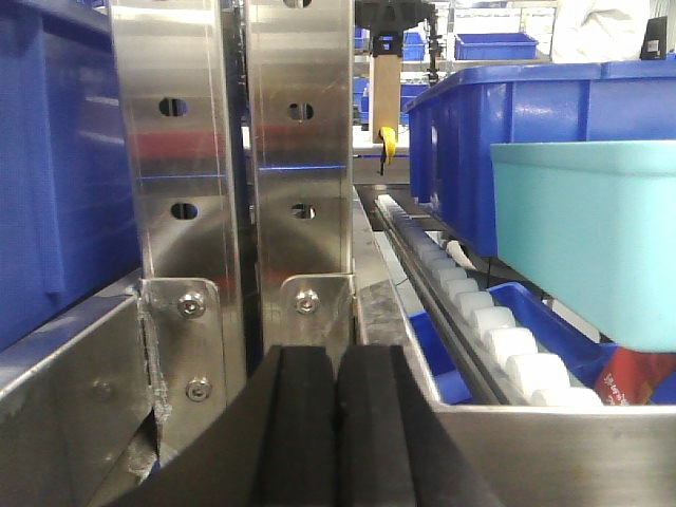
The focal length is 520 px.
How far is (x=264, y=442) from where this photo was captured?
0.08 m

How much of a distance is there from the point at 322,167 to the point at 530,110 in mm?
279

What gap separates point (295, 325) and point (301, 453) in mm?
203

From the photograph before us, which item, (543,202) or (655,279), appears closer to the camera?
(655,279)

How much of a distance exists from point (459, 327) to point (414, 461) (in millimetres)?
318

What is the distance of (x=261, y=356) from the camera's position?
293mm

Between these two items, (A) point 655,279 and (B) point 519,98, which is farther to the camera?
(B) point 519,98

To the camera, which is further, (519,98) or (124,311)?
(519,98)

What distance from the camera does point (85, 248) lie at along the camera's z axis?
296mm

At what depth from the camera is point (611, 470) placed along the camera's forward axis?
186 millimetres

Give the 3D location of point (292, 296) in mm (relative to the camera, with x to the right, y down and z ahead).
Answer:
(-16, 35, 276)

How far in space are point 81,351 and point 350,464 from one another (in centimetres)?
19.8

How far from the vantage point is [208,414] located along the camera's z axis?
0.969 feet

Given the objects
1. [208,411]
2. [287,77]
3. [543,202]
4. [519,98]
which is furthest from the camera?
[519,98]

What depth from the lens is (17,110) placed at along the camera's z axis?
0.803 ft

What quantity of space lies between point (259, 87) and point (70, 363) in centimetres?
15.0

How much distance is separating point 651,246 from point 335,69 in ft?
0.56

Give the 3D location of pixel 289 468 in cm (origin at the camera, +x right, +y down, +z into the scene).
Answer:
(-0.5, 3.5, 7.6)

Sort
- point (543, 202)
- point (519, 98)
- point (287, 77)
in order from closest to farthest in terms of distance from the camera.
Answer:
point (287, 77) → point (543, 202) → point (519, 98)

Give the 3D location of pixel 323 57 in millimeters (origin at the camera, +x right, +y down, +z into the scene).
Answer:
(1, -79, 240)

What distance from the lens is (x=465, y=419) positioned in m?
0.18

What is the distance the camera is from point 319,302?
0.28 meters

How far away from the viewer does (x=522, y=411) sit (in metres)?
0.18
